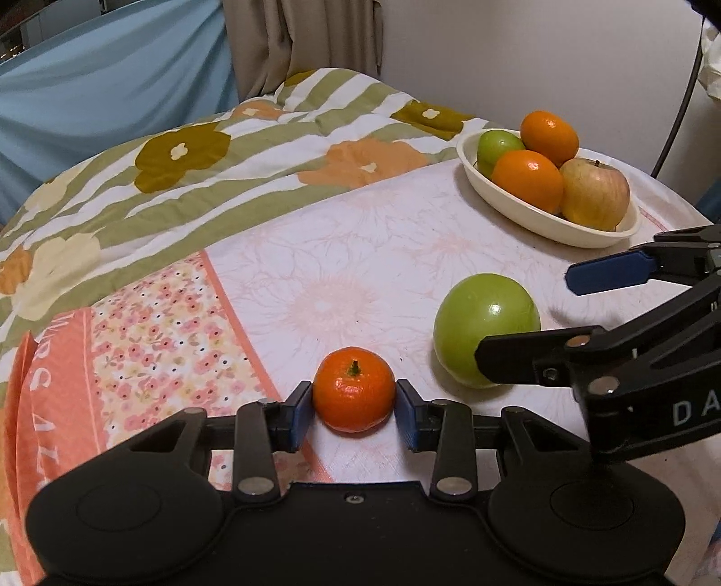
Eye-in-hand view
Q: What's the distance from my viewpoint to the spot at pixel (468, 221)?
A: 25.7 centimeters.
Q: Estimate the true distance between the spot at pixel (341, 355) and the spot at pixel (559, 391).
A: That's roughly 12.7 centimeters.
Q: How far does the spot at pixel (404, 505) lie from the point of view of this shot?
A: Somewhere near 5.8 centimeters.
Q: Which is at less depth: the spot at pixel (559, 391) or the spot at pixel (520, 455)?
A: The spot at pixel (520, 455).
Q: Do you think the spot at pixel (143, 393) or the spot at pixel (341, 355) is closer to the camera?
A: It looks like the spot at pixel (341, 355) is nearer.
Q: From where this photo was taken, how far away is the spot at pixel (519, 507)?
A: 5.1 centimeters from the camera.
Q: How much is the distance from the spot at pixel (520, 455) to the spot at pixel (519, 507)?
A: My estimate is 2.3 centimeters.
